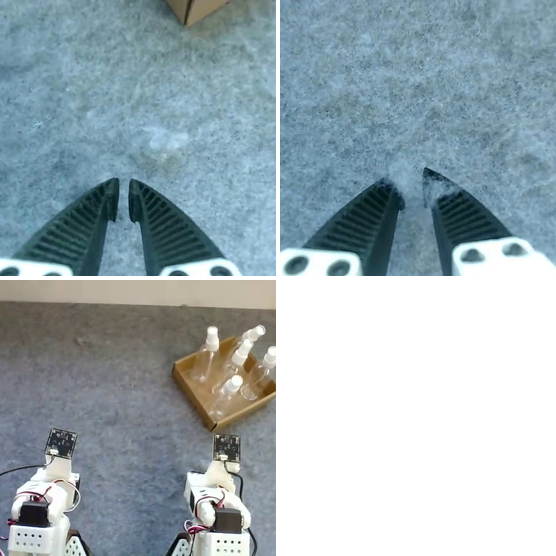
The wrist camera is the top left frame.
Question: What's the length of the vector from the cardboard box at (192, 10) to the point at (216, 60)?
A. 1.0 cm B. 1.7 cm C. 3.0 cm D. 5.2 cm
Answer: C.

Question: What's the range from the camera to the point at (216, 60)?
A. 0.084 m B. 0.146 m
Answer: B.

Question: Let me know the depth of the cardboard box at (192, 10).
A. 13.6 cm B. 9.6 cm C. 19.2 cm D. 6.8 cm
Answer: A.

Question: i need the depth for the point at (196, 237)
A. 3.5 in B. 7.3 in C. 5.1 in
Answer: A.

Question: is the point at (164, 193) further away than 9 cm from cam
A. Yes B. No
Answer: A.

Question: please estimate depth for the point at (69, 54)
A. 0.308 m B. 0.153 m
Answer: B.

